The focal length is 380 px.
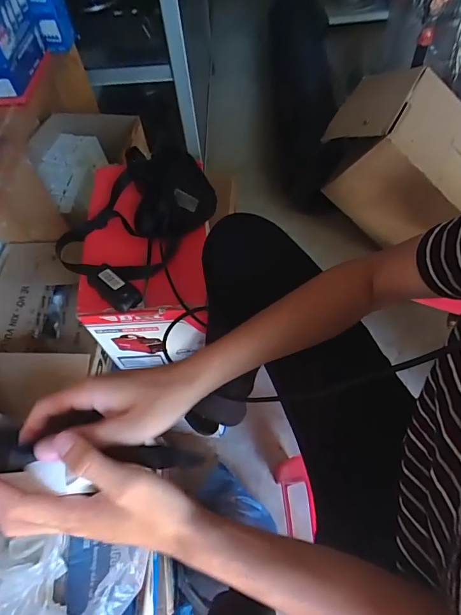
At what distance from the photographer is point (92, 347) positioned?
0.834 m

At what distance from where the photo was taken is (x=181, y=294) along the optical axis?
665 mm

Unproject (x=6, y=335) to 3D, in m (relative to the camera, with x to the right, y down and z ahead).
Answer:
(-0.536, 0.068, 0.908)

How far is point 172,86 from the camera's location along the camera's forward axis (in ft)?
4.018

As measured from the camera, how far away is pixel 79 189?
1126 mm

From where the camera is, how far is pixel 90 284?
676 mm

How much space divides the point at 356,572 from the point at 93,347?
66.5 centimetres

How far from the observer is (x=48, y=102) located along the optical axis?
1.103m

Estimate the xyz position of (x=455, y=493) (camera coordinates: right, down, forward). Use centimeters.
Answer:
(19.7, 16.3, 33.3)

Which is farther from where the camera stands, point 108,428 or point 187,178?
point 187,178

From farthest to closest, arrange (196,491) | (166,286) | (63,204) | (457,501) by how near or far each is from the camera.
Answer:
(63,204), (196,491), (166,286), (457,501)

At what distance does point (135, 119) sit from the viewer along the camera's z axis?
1.162 m

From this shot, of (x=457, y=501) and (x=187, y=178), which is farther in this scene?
(x=187, y=178)

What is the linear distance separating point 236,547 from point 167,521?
6.1cm

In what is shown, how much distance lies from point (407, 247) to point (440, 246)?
2.49 inches

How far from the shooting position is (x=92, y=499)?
0.938 feet

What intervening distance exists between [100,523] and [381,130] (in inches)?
46.98

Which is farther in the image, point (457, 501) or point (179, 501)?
point (457, 501)

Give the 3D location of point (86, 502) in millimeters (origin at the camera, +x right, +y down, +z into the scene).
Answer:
(-107, 145, 282)

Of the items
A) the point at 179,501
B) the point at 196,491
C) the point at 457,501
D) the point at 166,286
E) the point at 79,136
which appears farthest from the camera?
the point at 79,136

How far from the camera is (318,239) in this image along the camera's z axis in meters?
1.470

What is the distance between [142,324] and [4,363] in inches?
14.34
